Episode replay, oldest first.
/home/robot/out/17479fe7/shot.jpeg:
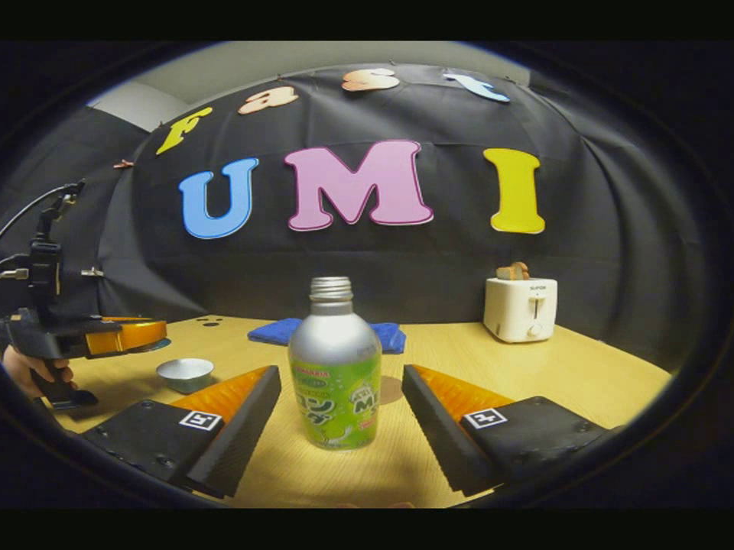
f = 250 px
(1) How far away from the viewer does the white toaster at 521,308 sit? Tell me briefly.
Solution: Looks like 41.3 cm.
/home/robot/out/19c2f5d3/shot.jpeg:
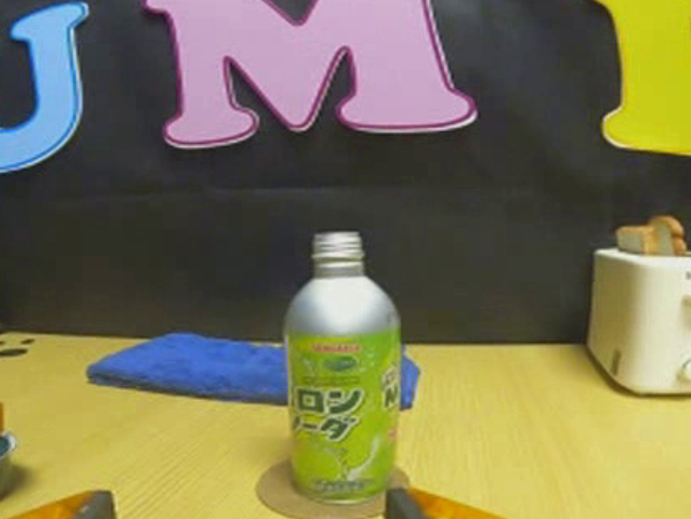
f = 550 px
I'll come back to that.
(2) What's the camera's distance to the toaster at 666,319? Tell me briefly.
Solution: 42.0 cm or so.
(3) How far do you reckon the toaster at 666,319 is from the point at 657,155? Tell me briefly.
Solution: Looks like 25.9 cm.
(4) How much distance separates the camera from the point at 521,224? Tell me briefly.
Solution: Somewhere near 60.8 cm.
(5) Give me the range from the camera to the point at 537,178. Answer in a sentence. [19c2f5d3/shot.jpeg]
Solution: I'd estimate 58.7 cm.
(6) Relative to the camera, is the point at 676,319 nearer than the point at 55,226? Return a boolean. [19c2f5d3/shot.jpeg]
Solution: True
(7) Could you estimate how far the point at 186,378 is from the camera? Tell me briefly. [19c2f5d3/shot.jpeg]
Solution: Somewhere near 51.5 cm.
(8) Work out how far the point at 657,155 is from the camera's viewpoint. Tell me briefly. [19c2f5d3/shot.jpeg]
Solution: Maybe 55.4 cm.
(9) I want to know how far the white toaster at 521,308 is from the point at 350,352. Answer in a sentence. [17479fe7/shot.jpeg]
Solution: I'd say 41.9 cm.
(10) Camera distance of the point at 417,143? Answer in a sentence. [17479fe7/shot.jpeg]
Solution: That's 53.4 cm.
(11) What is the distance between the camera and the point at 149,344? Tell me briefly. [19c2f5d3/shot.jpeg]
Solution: Somewhere near 64.2 cm.
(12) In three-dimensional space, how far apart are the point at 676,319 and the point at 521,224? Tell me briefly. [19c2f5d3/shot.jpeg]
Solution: ~24.0 cm
